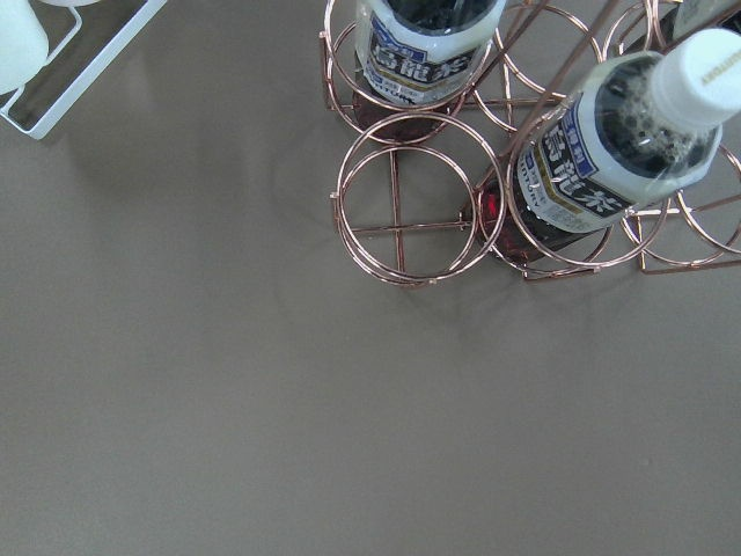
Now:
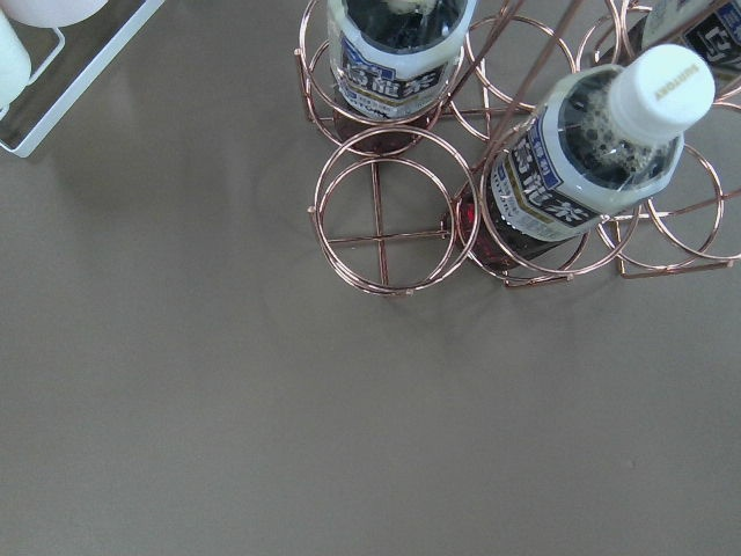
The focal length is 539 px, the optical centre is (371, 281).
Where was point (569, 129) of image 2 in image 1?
[606, 115]
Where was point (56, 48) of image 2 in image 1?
[73, 28]
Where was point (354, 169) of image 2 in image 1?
[375, 157]
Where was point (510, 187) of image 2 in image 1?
[538, 176]
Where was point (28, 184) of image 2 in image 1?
[43, 166]
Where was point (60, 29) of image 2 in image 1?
[77, 9]
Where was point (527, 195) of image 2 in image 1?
[557, 183]
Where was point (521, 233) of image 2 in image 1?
[547, 224]
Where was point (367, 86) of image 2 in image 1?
[395, 69]
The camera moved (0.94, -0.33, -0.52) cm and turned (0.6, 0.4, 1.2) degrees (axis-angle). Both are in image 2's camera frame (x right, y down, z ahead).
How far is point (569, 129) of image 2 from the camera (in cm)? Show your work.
Match in image 1: (606, 115)
Lens distortion: small
Without the rotation = (606, 115) rotated by (-0.6, -0.4, -1.2) degrees = (597, 117)
Shift in x = 597 - 569 = 28 px
Pixels from centre = 597 - 371 = 226 px
Depth = (focal length × move right - pixels from centre × move ahead) / shift = (539 × 0.94 - 226 × (-0.52)) / 28 = (506.66 - (-117.52)) / 28 = 624.18 / 28 = 22.3 cm
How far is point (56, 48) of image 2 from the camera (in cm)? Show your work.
Match in image 1: (73, 28)
Lens distortion: small
Without the rotation = (73, 28) rotated by (-0.6, -0.4, -1.2) degrees = (64, 40)
Shift in x = 64 - 56 = 8 px, too small to triangulate
Depth ≈ 38.5 cm
